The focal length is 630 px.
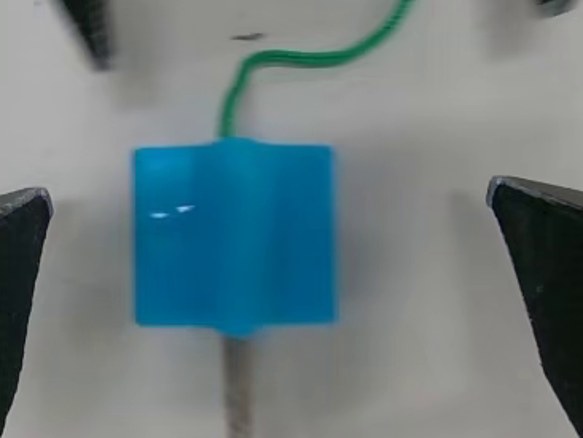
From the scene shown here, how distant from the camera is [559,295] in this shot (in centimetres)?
9.0

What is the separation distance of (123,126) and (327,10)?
0.047m

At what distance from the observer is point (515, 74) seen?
128mm

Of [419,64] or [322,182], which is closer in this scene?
[322,182]

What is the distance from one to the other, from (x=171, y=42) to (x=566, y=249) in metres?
0.078

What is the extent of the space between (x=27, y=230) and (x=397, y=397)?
0.070 meters

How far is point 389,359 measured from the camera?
0.118 metres

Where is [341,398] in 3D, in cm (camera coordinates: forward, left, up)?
(11.7, -0.9, -3.2)

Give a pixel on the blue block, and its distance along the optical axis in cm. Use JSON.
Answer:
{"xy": [236, 234], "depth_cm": 9.8}

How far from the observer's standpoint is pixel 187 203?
0.332 feet

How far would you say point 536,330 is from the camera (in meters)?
0.098

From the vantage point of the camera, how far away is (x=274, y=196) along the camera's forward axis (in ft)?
0.329

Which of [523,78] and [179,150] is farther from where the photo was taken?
[523,78]

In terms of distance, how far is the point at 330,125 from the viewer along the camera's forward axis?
12.3 centimetres

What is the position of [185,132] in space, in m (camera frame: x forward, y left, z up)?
(0.119, 0.021, 0.017)

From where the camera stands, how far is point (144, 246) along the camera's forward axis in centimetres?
10.2

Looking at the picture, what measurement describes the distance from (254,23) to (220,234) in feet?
0.159
